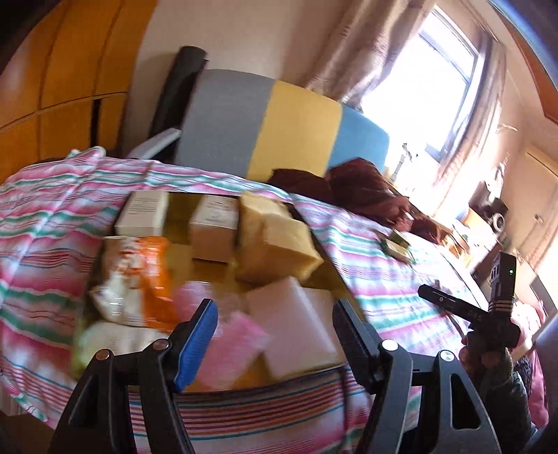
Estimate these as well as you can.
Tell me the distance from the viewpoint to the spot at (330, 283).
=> 26.3 centimeters
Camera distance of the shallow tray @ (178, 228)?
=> 30.3 centimeters
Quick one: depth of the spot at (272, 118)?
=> 90.3 centimeters
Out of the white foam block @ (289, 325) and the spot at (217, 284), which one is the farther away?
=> the spot at (217, 284)
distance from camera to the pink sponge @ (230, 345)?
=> 14.3 centimeters
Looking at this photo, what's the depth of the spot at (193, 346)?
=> 7.8 centimeters
